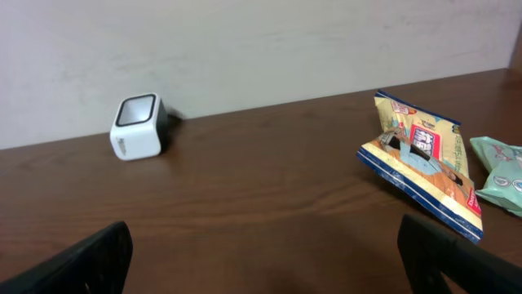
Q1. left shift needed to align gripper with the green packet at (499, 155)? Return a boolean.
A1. False

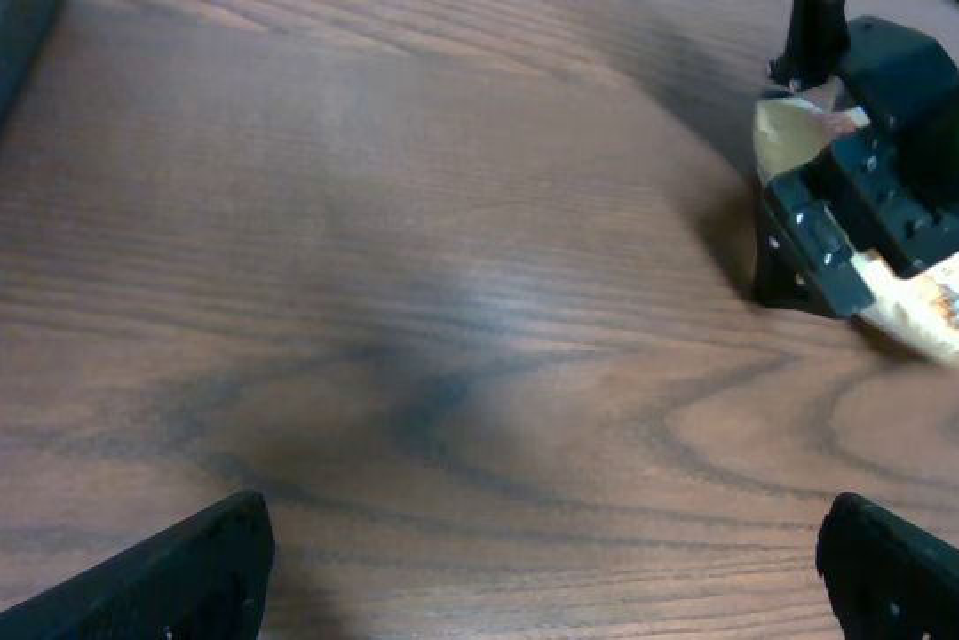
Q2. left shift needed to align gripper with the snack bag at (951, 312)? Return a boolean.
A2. False

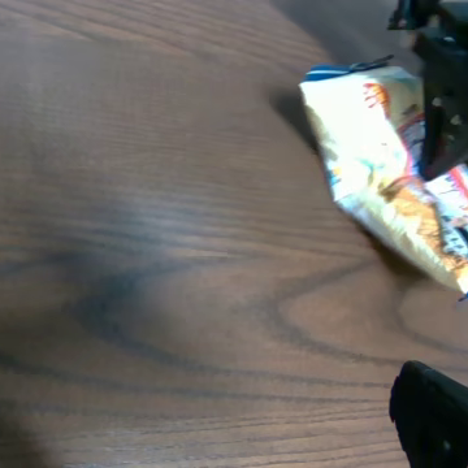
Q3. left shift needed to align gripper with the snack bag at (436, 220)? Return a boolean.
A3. False

